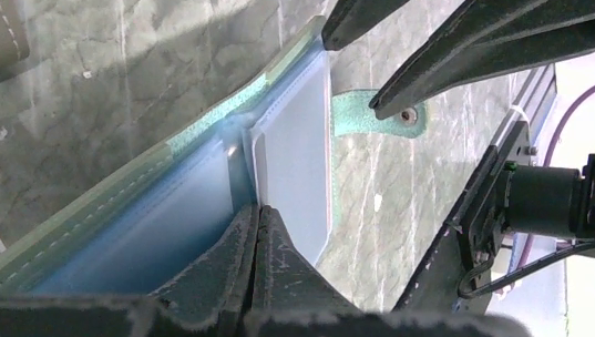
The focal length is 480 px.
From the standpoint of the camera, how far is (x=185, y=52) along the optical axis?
16.3 centimetres

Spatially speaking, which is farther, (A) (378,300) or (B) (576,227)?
(B) (576,227)

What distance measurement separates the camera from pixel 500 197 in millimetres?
429

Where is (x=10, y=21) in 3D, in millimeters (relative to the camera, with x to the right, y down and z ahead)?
(-64, -33, 103)

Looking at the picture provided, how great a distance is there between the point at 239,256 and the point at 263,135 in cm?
4.8

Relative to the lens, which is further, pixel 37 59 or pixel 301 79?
pixel 301 79

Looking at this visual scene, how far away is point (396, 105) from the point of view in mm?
157

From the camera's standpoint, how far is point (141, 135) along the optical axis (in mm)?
152

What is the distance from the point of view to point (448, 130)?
36.0 cm

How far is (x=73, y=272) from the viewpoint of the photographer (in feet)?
0.328

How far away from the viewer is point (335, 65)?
236mm

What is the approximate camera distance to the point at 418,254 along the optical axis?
0.331 m

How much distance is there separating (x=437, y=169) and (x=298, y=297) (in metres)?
0.288

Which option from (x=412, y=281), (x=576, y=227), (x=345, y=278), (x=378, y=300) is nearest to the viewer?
(x=345, y=278)

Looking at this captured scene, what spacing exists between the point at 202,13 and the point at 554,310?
0.785 m

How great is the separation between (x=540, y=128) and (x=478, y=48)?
0.512 metres

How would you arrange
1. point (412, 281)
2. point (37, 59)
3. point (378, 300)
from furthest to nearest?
point (412, 281) > point (378, 300) > point (37, 59)

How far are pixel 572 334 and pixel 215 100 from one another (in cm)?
117.4

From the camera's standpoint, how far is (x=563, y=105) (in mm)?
678

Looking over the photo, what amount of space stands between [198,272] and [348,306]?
3.0 cm

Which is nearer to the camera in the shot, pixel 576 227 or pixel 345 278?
pixel 345 278

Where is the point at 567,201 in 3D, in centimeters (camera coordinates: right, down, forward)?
(22.4, 2.7, 40.2)

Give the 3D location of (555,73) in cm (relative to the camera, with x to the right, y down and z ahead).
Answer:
(35.1, -12.9, 65.7)
